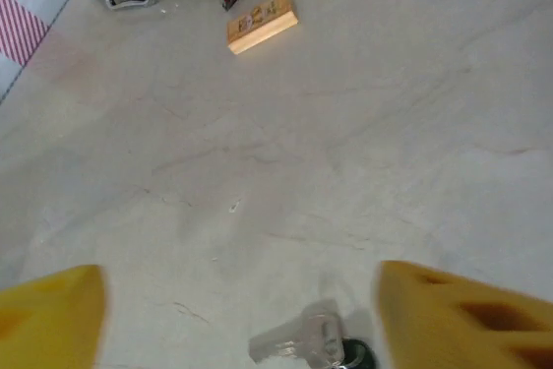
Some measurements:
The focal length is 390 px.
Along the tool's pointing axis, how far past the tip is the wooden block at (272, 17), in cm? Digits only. 24.9
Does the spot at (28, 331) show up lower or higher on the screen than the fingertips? lower
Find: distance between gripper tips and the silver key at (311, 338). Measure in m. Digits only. 0.124
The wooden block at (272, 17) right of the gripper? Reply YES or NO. YES
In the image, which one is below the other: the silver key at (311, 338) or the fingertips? the silver key at (311, 338)
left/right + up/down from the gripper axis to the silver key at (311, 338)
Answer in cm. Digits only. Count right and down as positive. [3.7, 10.2]
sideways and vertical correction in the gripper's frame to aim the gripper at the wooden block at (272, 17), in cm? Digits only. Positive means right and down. [2.8, -2.4]
